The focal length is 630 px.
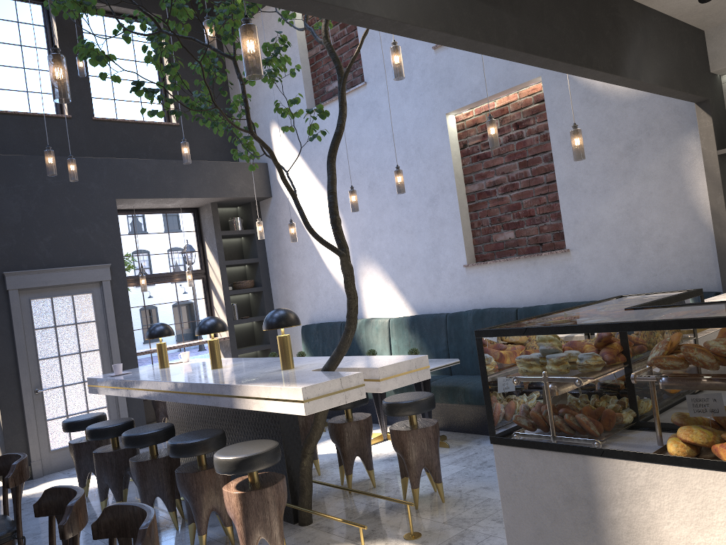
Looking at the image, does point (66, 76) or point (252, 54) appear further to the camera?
point (66, 76)

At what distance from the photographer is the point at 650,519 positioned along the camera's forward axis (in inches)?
79.6

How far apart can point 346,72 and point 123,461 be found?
3405mm

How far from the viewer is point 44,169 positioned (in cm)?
709

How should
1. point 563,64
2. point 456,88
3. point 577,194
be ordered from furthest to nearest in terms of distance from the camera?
point 456,88
point 577,194
point 563,64

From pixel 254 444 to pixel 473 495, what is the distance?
168 centimetres

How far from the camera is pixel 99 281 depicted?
7.35 meters

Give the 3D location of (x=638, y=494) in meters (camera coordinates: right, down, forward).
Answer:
(0.90, 0.70, 2.04)

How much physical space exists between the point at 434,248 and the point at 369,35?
2634mm

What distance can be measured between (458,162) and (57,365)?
4.91m

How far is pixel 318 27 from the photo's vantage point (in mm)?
4742

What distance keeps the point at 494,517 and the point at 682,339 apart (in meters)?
2.40

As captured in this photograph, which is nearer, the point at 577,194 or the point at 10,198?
the point at 577,194

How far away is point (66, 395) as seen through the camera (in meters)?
7.00

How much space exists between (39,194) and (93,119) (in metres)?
1.68

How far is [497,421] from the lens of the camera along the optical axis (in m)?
2.44

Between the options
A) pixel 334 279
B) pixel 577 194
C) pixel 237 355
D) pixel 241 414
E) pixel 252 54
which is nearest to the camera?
pixel 252 54

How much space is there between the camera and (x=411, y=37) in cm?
254

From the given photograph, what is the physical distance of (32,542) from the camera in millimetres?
4660

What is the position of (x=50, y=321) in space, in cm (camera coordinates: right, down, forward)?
(-346, 48, 697)

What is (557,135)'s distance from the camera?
5637 millimetres

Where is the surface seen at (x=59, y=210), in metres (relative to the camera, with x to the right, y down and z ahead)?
(-3.45, -0.77, 7.15)

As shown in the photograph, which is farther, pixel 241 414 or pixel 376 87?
pixel 376 87
